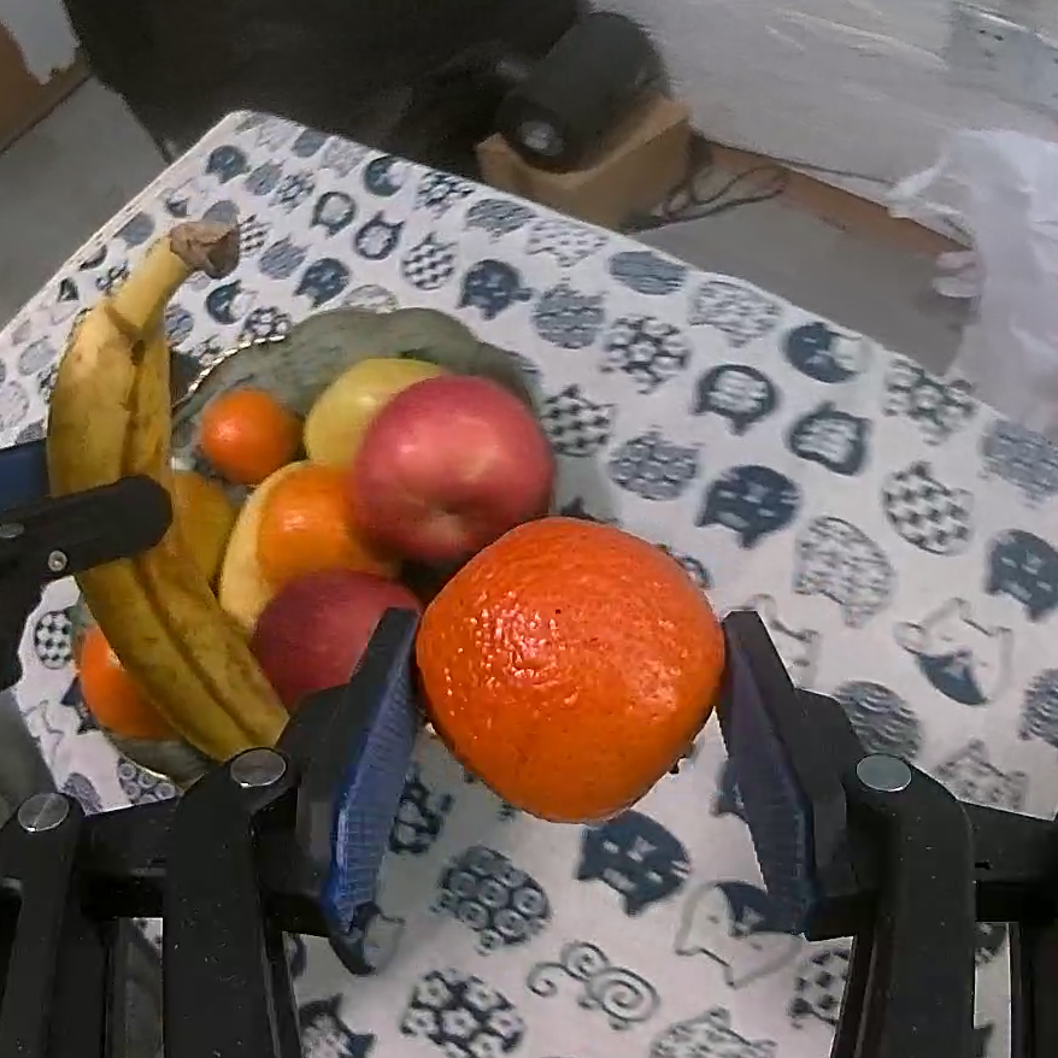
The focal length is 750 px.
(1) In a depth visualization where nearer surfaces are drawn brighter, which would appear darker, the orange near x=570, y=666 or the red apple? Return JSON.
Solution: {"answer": "the red apple"}
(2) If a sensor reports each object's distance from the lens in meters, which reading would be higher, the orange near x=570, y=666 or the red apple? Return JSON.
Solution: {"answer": "the red apple"}
